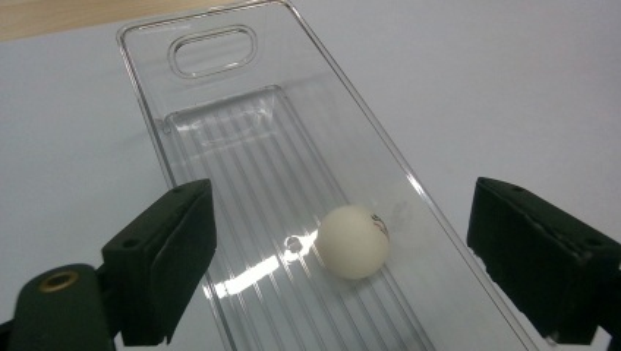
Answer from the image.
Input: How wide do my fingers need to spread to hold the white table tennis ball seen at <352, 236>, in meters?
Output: Best guess: 0.038 meters.
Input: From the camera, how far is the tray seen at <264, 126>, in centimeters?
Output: I'd say 23.4 centimeters.
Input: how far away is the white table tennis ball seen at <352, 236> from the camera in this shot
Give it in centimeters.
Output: 16.4 centimeters, roughly.
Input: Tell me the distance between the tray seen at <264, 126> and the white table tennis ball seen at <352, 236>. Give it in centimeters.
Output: About 11.1 centimeters, straight-line.
